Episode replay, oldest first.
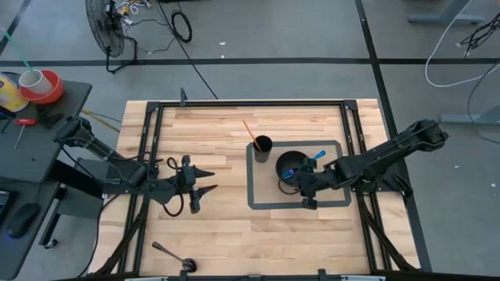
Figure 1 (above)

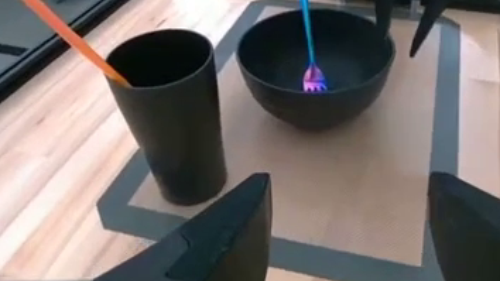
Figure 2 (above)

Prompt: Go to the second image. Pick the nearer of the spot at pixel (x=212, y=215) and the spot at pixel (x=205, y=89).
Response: the spot at pixel (x=212, y=215)

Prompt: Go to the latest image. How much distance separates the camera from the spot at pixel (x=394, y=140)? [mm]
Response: around 438 millimeters

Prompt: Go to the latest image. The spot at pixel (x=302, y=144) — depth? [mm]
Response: around 448 millimeters

